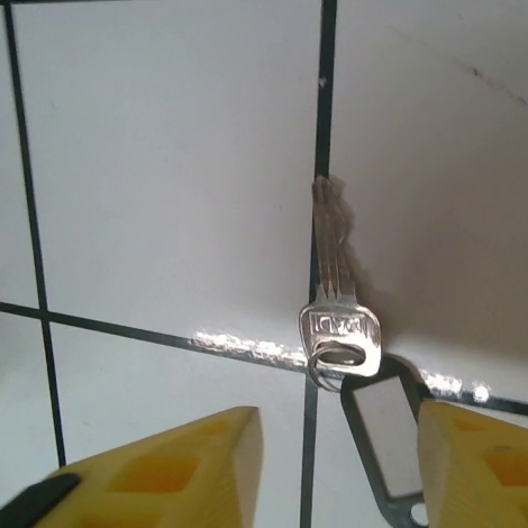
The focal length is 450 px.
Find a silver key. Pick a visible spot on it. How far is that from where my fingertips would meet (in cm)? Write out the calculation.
Where the fingertips would meet: at (339, 426), depth ≈ 9.3 cm
Silver key: at (338, 328), depth ≈ 12.3 cm
Forward = object depth - fingertip depth = 12.3 - 9.3 = 3.0 cm
Right of the fingertips ≈ 0.0 cm
Down from the fingertips ≈ -1.6 cm
Distance = sqrt(forward^2 + right^2 + down^2) = sqrt(3.0^2 + 0.0^2 + (-1.6)^2) = 3.4 cm
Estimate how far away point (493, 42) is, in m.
0.096
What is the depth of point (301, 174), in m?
0.116
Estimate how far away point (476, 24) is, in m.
0.096
